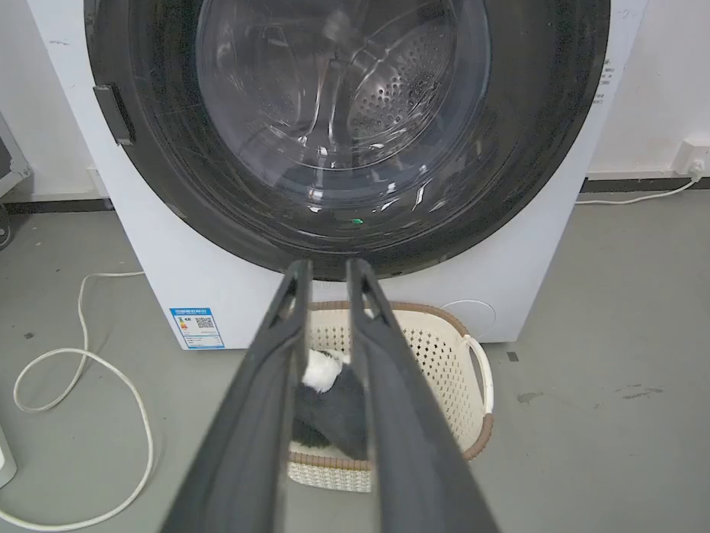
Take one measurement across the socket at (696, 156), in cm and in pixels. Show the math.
Actual span: about 10.6 cm
Edge pixels: (687, 175), (705, 138)
Span in the image = sqrt((705 - 687)^2 + (175 - 138)^2) = 41 px
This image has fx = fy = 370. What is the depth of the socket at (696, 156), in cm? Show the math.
Distance from the camera = focal length * actual span / span in the image = 370 * 10.6 / 41 = 95.7 cm
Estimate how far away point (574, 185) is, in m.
0.46
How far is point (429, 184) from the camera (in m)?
0.45
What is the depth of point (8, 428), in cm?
61.0
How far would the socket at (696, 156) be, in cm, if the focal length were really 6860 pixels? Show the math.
Distance from the camera = focal length * actual span / span in the image = 6860 * 10.6 / 41 = 1773.6 cm
